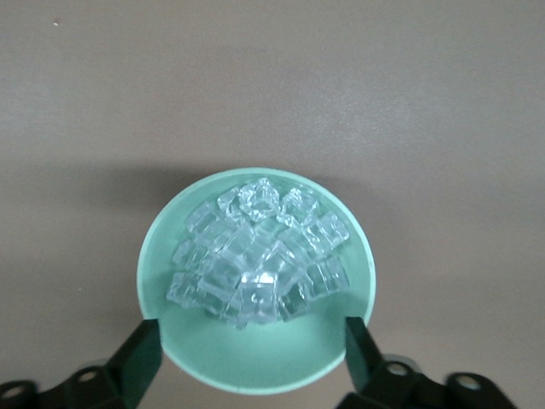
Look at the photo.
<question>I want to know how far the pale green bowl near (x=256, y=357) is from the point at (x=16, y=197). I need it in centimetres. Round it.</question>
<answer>20</answer>
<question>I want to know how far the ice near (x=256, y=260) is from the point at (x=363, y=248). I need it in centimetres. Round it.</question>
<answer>7</answer>
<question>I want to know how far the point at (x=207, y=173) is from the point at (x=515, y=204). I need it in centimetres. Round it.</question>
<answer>22</answer>
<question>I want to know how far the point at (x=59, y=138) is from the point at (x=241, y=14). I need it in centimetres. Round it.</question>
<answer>15</answer>
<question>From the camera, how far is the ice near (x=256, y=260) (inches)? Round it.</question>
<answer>8</answer>
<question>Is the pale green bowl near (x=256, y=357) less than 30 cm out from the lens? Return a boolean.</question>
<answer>True</answer>
